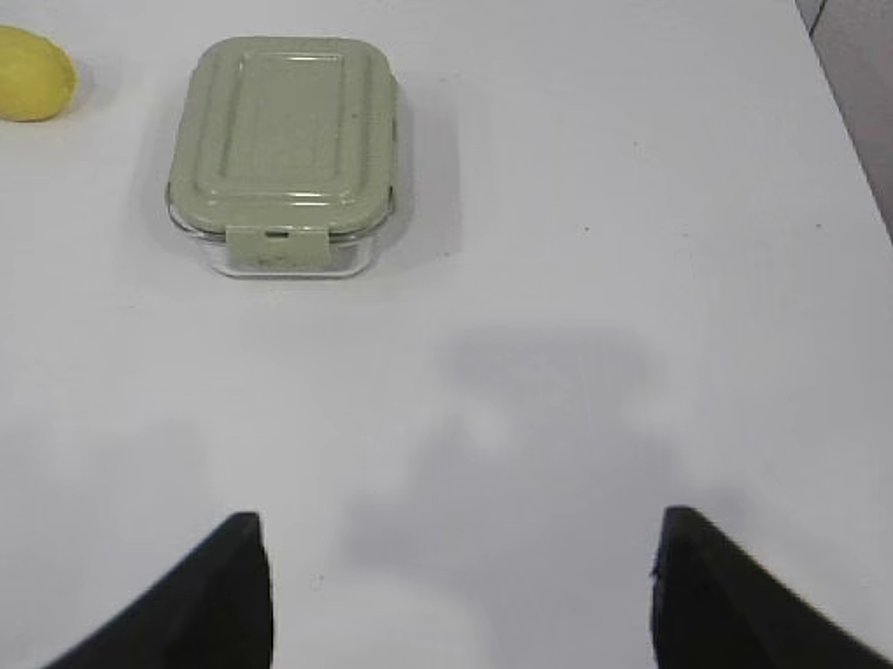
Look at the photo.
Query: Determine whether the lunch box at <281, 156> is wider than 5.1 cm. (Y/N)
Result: Y
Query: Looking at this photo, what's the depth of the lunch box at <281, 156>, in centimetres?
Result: Relative to the camera, the lunch box at <281, 156> sits at a depth of 41.5 cm.
